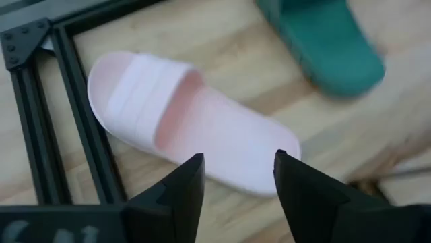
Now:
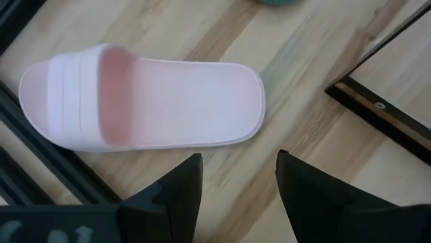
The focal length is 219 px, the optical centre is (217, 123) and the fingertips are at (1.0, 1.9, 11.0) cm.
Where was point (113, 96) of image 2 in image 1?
[174, 108]
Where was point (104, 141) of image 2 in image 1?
[153, 142]
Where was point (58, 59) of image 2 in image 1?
[145, 58]
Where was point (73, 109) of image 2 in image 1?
[138, 104]
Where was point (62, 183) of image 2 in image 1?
[86, 158]
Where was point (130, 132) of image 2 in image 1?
[172, 142]
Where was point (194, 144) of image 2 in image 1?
[214, 175]
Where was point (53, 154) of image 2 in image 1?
[92, 130]
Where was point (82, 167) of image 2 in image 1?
[109, 152]
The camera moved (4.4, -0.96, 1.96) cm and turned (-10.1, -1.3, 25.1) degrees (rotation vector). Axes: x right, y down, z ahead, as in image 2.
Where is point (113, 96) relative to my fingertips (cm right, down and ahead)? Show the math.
In image 1: (174, 108)
Lens distortion: small
Without the rotation = (174, 108) rotated by (10.1, 1.3, -25.1) degrees = (167, 89)
Disparity in x = 167 − 113 = 54 px
Pixels from centre = 167 − 217 = -50 px
Depth = (focal length × move right − pixels from centre × move ahead) / disparity = (219 × 4.4 − (-50) × 1.96) / 54 = (963.6 − (-98)) / 54 = 1061.6 / 54 = 19.7 cm
Right of the camera = (x − centre x) × depth / focal length = (113 − 217) × 19.7 / 219 = -9.4 cm
Down from the camera = (y − centre y) × depth / focal length = (96 − 123) × 19.7 / 219 = -2.4 cm
From the fingertips = (right, down, depth) − fingertips = (-9.4, -2.4, 19.7) − (1.0, 1.9, 11.0) = (-10.4, -4.3, 8.7) cm
Between the fingers? no
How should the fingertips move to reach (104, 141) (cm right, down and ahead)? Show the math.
In image 1: (153, 142)
Lens distortion: small
Without the rotation = (153, 142) rotated by (10.1, 1.3, -25.1) degrees = (164, 128)
Disparity in x = 164 − 104 = 60 px
Pixels from centre = 164 − 217 = -53 px
Depth = (focal length × move right − pixels from centre × move ahead) / disparity = (219 × 4.4 − (-53) × 1.96) / 60 = (963.6 − (-103.88)) / 60 = 1067.48 / 60 = 17.8 cm
Right of the camera = (x − centre x) × depth / focal length = (104 − 217) × 17.8 / 219 = -9.2 cm
Down from the camera = (y − centre y) × depth / focal length = (141 − 123) × 17.8 / 219 = 1.5 cm
From the fingertips = (right, down, depth) − fingertips = (-9.2, 1.5, 17.8) − (1.0, 1.9, 11.0) = (-10.2, -0.4, 6.8) cm
Between the fingers? no
